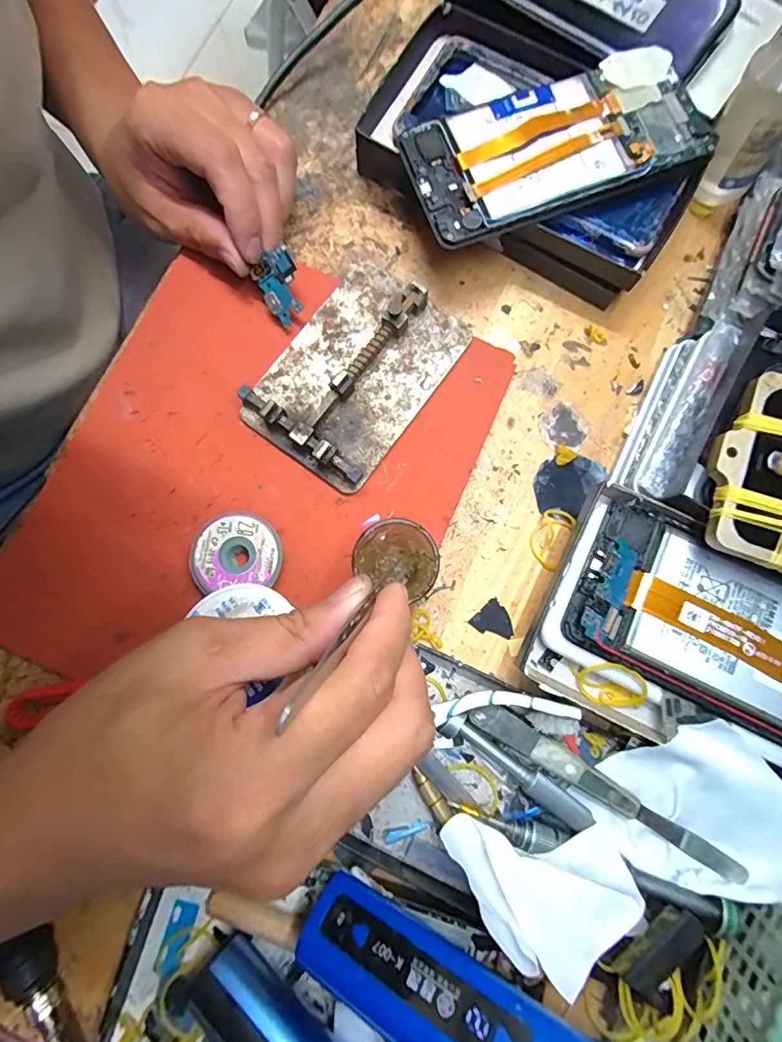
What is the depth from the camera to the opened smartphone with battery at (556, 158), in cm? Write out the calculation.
Edge pixels: (416, 195), (691, 102)
Actual span across the view ~ 15.1 cm
Apparent span = sqrt((691 - 416)**2 + (195 - 102)**2) = 290 px
Focal length ~ 470 px
Distance = focal length * actual span / apparent span = 470 * 15.1 / 290 = 24.5 cm
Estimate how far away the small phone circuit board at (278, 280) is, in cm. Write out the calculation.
Edge pixels: (264, 251), (296, 314)
Actual span across the view ~ 3.8 cm
Apparent span = sqrt((296 - 264)**2 + (314 - 251)**2) = 71 px
Distance = focal length * actual span / apparent span = 470 * 3.8 / 71 = 25.2 cm
